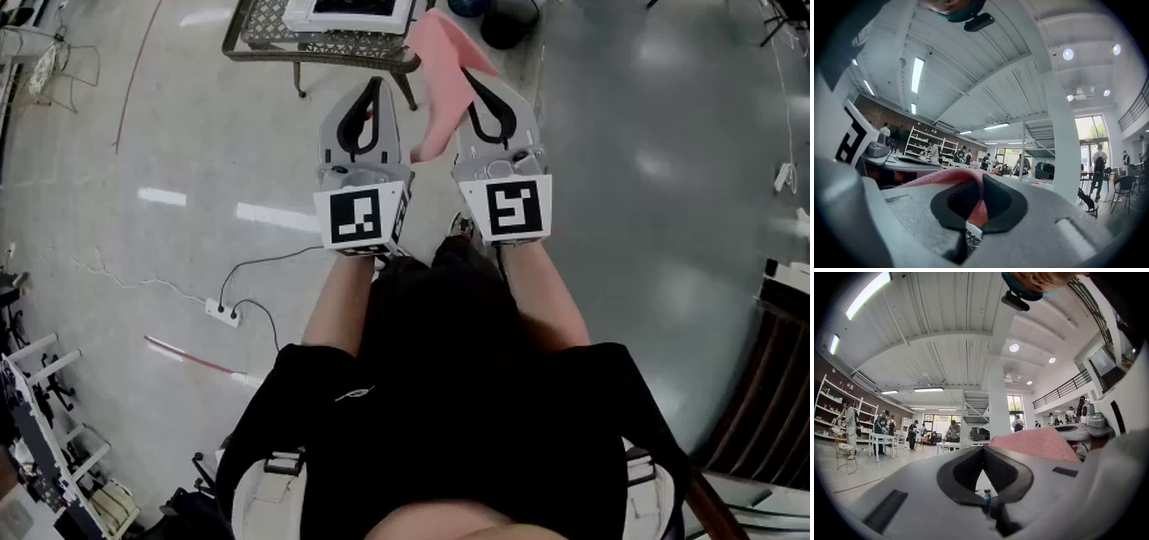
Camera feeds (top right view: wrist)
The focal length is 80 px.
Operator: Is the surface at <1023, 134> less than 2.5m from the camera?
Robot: Yes.
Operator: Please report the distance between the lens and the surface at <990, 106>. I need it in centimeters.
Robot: Approximately 253.6cm.
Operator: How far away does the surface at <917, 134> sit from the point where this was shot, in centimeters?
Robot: Approximately 373.6cm.
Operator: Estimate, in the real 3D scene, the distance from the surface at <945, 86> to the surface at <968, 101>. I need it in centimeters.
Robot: Approximately 85.4cm.
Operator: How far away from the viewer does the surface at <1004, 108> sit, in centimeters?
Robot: Approximately 249.0cm.
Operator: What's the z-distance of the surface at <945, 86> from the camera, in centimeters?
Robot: Approximately 192.1cm.
